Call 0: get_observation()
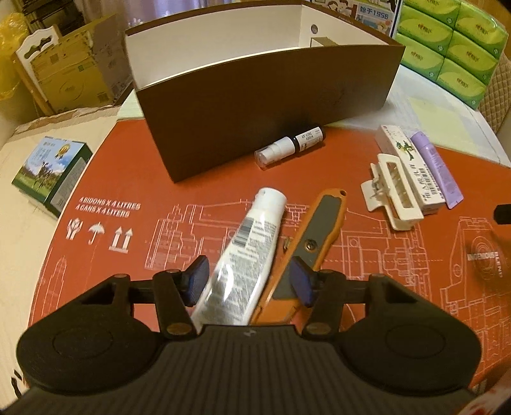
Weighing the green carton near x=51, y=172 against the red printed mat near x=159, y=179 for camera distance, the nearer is the red printed mat.
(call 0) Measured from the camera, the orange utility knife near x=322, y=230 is 19.4 cm away.
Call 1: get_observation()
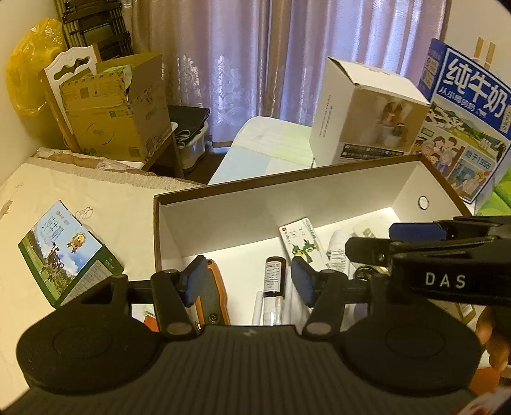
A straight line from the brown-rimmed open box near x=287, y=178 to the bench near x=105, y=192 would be 74.7 cm long.
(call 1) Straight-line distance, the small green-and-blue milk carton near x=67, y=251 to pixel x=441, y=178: 72.7 cm.
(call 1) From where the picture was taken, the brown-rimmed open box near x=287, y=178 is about 22.6 cm away.
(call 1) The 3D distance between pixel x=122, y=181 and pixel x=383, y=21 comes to 134.8 cm.
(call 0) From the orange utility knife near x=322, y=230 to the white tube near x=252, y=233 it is 5.9 cm.
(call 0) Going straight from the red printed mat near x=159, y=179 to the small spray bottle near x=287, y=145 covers 14.5 cm.
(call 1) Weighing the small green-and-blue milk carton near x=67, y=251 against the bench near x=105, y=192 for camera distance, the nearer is the small green-and-blue milk carton.
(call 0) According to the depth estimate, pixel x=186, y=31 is 31.1 cm from the camera.
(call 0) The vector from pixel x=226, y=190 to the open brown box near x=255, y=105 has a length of 8.9 cm.
